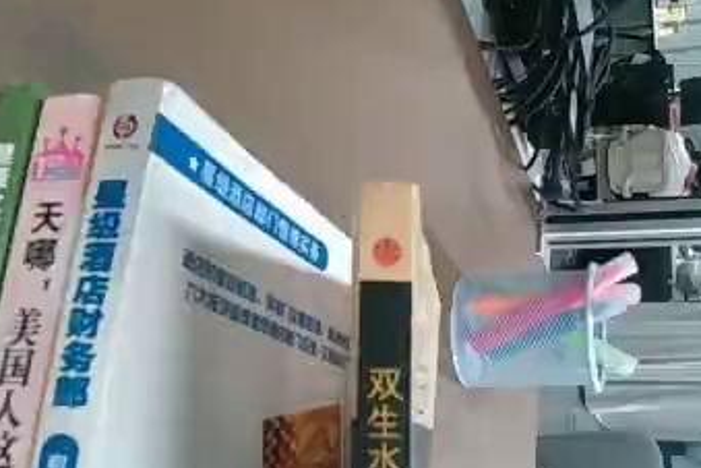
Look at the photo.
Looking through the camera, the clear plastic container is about 54 centimetres away.
